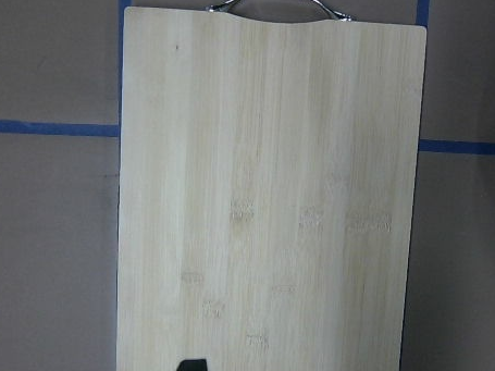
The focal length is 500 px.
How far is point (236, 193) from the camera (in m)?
0.418
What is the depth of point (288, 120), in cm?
41.2
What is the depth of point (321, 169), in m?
0.417
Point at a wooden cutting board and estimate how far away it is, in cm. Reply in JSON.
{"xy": [272, 210], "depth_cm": 42.0}
